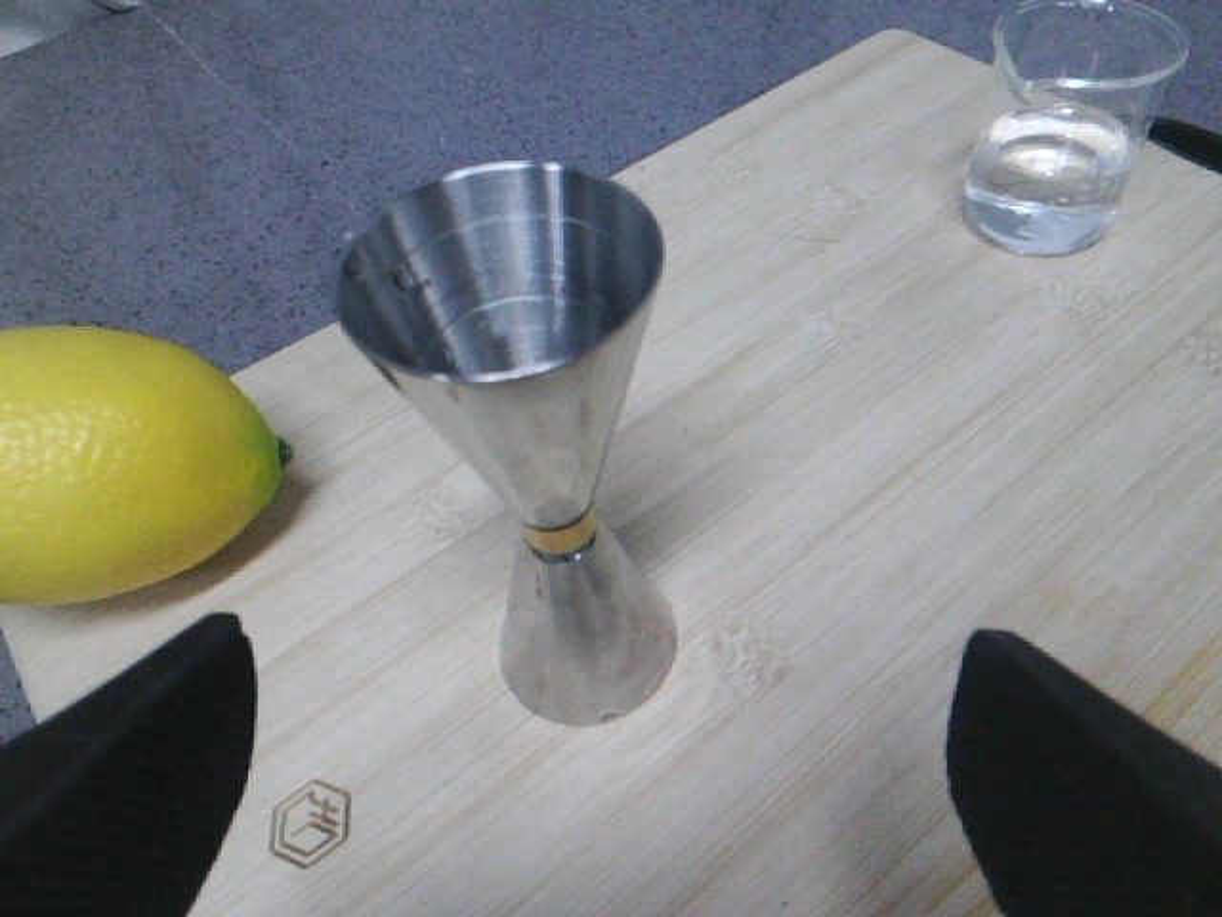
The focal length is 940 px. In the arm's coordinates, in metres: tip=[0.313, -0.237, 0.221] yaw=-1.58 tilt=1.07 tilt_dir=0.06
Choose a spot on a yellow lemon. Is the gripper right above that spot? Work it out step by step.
Yellow lemon: at (117, 461)
Spot straight below the gripper: (650, 891)
Gap right in the image ≈ -0.109 m
Gap up in the image ≈ 0.074 m
Image right, in the arm's axes = (cos(yaw), sin(yaw)) = (cos(-1.58), sin(-1.58)) = (-0.009, -1.000)
Image up, in the arm's axes = (-sin(yaw), cos(yaw)) = (1.000, -0.009)
Move = gap right × image right + gap up × image up = -0.109 × (-0.009, -1.000) + 0.074 × (1.000, -0.009) = (0.075, 0.108) m
Target = tip + move = (0.313, -0.237) + (0.075, 0.108) = (0.388, -0.129) m
Distance to move = √(0.075² + 0.108²) = 0.131 m
Lined up (within 0.02 m)? 0.131 ≥ 0.02, so no
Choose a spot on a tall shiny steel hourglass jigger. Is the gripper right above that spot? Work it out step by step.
Tall shiny steel hourglass jigger: at (529, 428)
Spot straight below the gripper: (650, 891)
Gap right in the image ≈ -0.010 m
Gap up in the image ≈ 0.035 m
Image right, in the arm's axes = (cos(yaw), sin(yaw)) = (cos(-1.58), sin(-1.58)) = (-0.009, -1.000)
Image up, in the arm's axes = (-sin(yaw), cos(yaw)) = (1.000, -0.009)
Move = gap right × image right + gap up × image up = -0.010 × (-0.009, -1.000) + 0.035 × (1.000, -0.009) = (0.035, 0.010) m
Target = tip + move = (0.313, -0.237) + (0.035, 0.010) = (0.348, -0.227) m
Distance to move = √(0.035² + 0.010²) = 0.036 m
Lined up (within 0.02 m)? 0.036 ≥ 0.02, so no
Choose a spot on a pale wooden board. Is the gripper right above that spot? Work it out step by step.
Pale wooden board: at (860, 499)
Spot straight below the gripper: (650, 891)
Gap right in the image ≈ 0.055 m
Gap up in the image ≈ 0.091 m
Image right, in the arm's axes = (cos(yaw), sin(yaw)) = (cos(-1.58), sin(-1.58)) = (-0.009, -1.000)
Image up, in the arm's axes = (-sin(yaw), cos(yaw)) = (1.000, -0.009)
Move = gap right × image right + gap up × image up = 0.055 × (-0.009, -1.000) + 0.091 × (1.000, -0.009) = (0.091, -0.056) m
Target = tip + move = (0.313, -0.237) + (0.091, -0.056) = (0.404, -0.293) m
Distance to move = √(0.091² + (-0.056)²) = 0.107 m
Lined up (within 0.02 m)? 0.107 ≥ 0.02, so no
